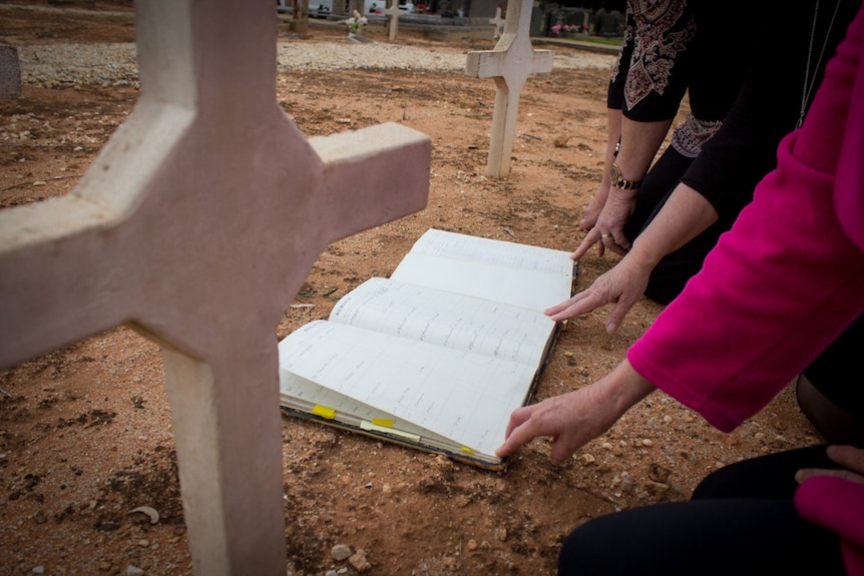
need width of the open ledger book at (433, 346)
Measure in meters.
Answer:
0.35
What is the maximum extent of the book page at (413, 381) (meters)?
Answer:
0.36
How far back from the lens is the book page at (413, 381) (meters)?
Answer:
1.33
